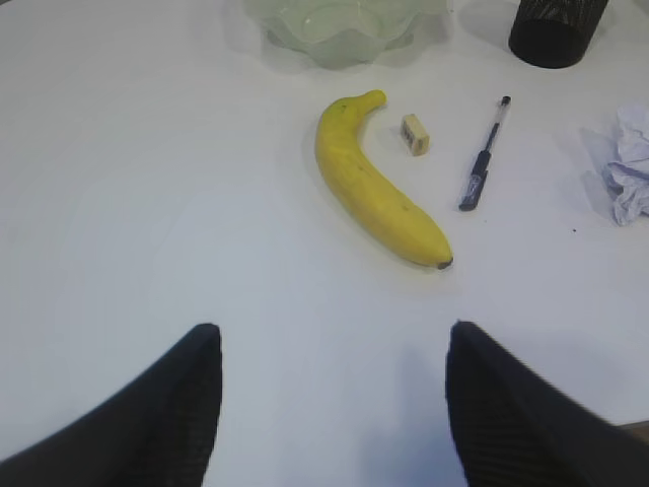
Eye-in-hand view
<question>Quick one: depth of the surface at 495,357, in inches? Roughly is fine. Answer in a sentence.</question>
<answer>The z-distance from the camera to the surface at 495,357 is 4 in.</answer>
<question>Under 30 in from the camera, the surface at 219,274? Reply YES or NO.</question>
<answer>YES.</answer>
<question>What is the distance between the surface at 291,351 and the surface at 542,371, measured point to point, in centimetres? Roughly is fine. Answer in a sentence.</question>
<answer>A straight line from the surface at 291,351 to the surface at 542,371 would be 17 cm long.</answer>
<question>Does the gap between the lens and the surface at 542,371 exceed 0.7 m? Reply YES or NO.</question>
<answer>NO.</answer>
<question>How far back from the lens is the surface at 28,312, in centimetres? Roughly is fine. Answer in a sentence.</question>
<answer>From where the picture was taken, the surface at 28,312 is about 37 cm away.</answer>
